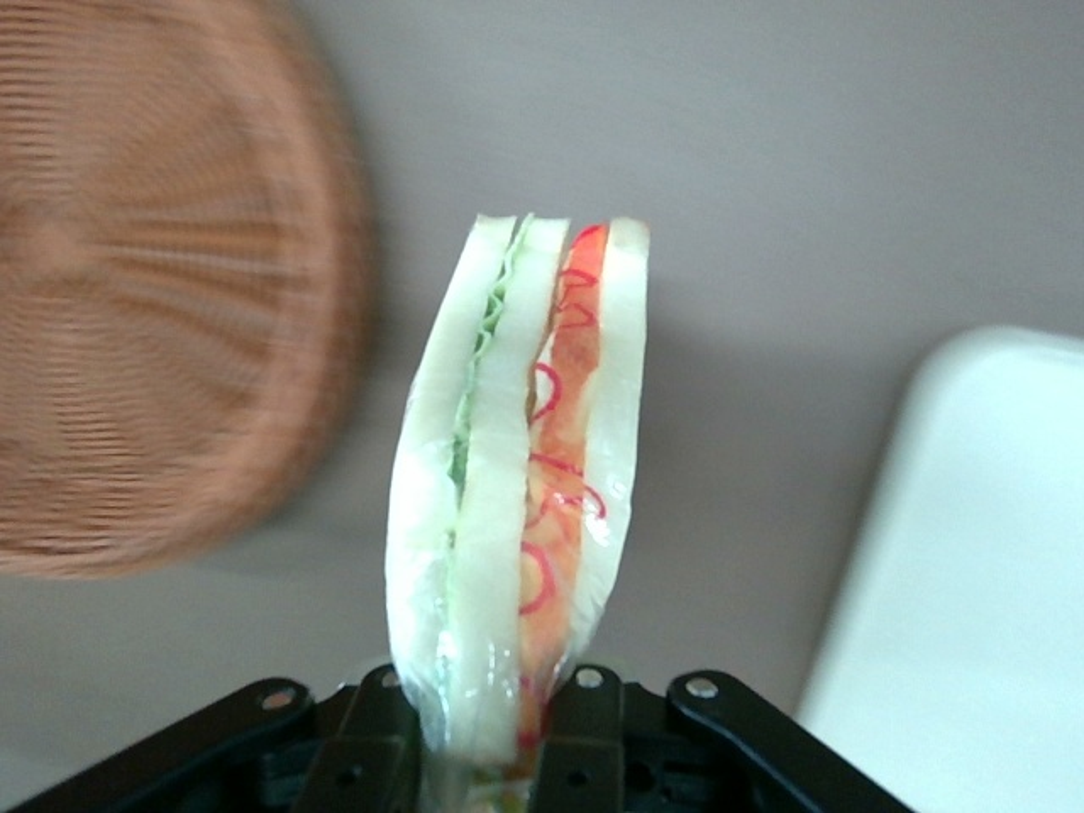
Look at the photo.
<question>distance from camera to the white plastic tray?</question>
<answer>about 31.1 centimeters</answer>
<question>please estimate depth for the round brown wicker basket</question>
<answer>about 29.0 centimeters</answer>
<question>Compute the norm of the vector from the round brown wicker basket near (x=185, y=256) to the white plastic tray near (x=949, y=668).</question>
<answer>about 40.2 centimeters</answer>
